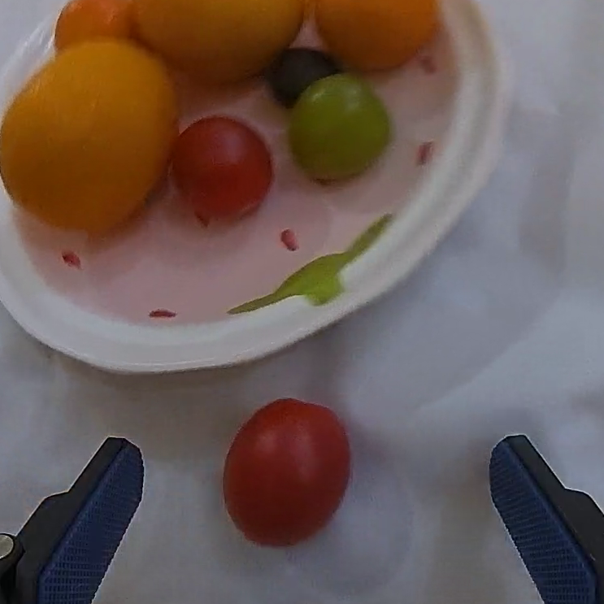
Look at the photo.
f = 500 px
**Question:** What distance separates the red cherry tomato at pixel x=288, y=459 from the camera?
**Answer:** About 12 cm.

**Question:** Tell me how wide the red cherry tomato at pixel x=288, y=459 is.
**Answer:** Around 3 cm across.

